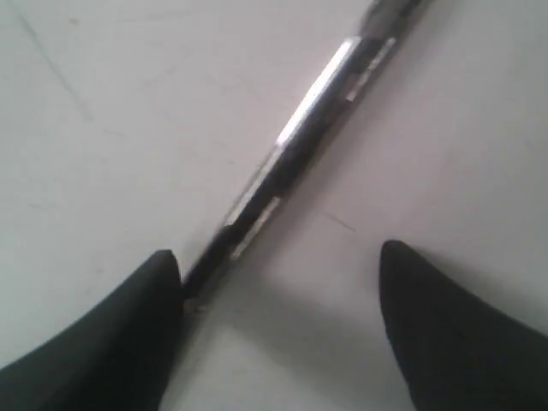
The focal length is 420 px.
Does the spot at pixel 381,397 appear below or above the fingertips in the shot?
below
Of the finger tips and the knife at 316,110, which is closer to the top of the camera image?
the knife at 316,110
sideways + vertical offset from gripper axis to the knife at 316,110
right: 12 mm, up: 52 mm
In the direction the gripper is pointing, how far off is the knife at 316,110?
12 mm
